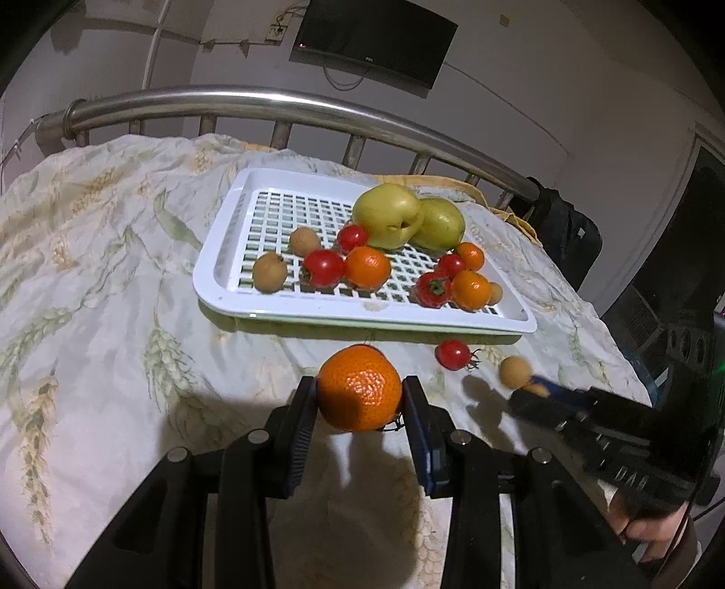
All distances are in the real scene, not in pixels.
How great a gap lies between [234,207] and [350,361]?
0.190 meters

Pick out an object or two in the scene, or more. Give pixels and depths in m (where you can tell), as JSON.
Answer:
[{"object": "white slotted tray", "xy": [363, 314], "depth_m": 0.172}, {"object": "wheat-patterned cloth", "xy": [91, 281]}, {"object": "dark bag", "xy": [567, 236], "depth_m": 0.667}, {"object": "steel rail", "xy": [272, 102], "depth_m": 0.341}, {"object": "orange mandarin", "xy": [359, 393], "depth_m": 0.104}]

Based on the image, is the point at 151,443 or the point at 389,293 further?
the point at 389,293

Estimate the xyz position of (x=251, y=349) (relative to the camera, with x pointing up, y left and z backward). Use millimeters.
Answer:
(-23, 67, -165)

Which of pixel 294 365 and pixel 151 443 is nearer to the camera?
pixel 151 443

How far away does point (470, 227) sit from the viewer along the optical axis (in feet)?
1.434

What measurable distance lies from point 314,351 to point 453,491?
131mm

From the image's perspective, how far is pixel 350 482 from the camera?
127 mm

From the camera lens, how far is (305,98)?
0.356 metres

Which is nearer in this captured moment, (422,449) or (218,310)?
(422,449)

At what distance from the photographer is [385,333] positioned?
21.2 centimetres

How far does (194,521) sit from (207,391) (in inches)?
3.86

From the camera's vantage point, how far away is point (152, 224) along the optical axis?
0.211 meters

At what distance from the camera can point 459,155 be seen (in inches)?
19.17

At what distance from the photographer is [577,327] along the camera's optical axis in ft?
1.124

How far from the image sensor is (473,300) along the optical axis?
24.8 cm

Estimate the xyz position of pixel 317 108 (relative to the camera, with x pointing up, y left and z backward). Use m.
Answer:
(0.340, 0.067, -0.369)

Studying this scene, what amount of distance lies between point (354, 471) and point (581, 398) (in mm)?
159
